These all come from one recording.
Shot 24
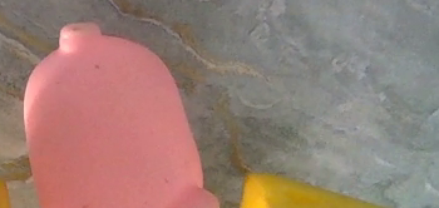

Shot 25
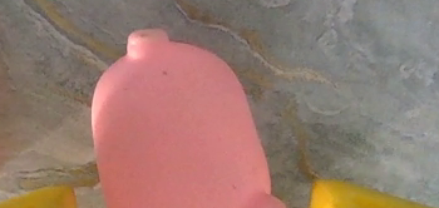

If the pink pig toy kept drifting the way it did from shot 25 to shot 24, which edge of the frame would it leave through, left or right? left
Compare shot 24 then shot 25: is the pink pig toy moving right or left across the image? right
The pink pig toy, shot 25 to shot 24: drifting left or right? left
